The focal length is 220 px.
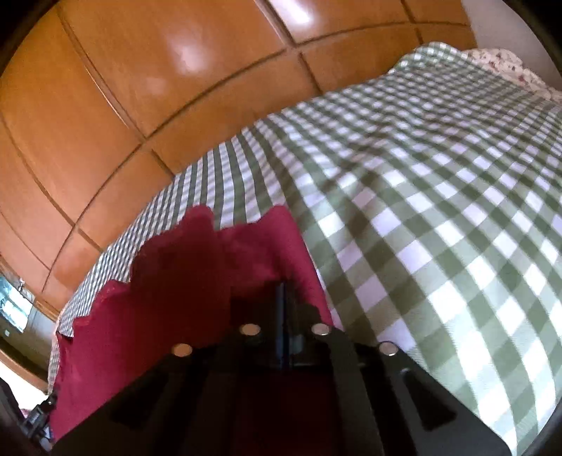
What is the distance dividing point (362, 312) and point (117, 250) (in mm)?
539

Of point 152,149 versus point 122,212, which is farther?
point 122,212

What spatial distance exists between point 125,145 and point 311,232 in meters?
0.496

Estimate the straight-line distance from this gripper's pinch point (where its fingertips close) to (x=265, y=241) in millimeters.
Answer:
35

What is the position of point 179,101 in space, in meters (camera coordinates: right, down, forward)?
(-0.217, -0.281, 0.354)

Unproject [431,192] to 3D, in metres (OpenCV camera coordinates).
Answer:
(0.095, -0.028, 0.113)

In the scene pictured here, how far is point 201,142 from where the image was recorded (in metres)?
0.426

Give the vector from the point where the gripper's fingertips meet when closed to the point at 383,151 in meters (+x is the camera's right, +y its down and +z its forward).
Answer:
(0.085, -0.108, 0.030)

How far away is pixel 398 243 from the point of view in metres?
0.093

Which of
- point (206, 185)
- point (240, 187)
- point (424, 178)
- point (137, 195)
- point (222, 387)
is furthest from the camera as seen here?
point (137, 195)

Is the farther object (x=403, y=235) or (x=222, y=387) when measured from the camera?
(x=403, y=235)

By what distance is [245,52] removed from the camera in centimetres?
31.8

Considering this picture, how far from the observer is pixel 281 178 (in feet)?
0.697

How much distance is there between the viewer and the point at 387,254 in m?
0.094

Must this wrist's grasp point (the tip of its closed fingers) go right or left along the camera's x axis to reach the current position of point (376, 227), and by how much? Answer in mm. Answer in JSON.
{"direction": "right", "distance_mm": 48}

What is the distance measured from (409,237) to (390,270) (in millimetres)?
20

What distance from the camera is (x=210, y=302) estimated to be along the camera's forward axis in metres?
0.113

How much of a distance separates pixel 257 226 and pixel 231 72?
394mm

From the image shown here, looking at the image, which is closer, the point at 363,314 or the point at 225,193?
the point at 363,314

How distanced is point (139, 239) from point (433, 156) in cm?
46.3

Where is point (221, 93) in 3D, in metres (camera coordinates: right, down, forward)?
(-0.128, -0.295, 0.368)

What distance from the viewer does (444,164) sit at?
4.91 inches

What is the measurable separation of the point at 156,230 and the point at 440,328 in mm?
383

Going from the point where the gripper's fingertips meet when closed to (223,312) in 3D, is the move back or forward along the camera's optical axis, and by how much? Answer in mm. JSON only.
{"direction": "back", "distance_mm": 21}

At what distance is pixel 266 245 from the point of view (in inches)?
5.21

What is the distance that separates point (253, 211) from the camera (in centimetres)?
20.8

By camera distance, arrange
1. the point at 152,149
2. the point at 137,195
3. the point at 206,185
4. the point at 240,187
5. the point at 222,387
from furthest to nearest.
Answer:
1. the point at 137,195
2. the point at 152,149
3. the point at 206,185
4. the point at 240,187
5. the point at 222,387
